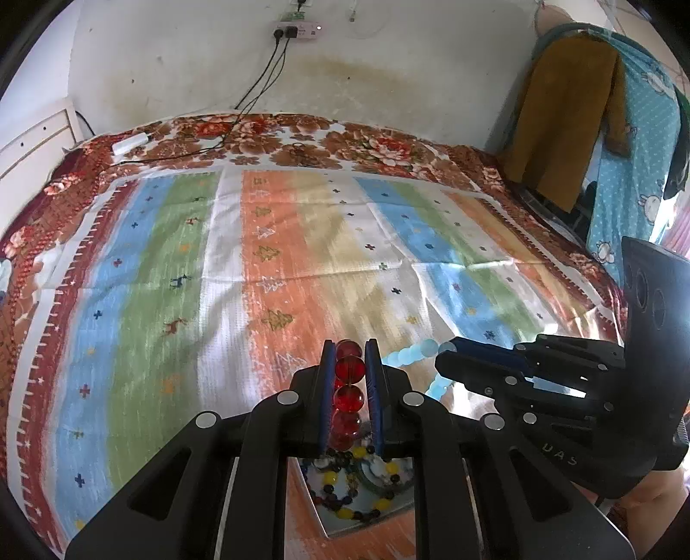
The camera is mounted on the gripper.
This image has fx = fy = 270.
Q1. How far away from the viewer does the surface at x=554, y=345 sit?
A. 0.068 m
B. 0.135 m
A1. B. 0.135 m

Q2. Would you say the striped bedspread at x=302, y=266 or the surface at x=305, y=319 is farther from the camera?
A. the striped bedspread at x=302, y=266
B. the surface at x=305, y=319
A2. A. the striped bedspread at x=302, y=266

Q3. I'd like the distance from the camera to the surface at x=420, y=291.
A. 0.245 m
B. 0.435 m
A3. B. 0.435 m

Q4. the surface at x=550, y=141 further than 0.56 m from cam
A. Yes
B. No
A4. A. Yes

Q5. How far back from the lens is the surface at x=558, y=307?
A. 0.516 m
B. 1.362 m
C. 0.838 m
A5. A. 0.516 m

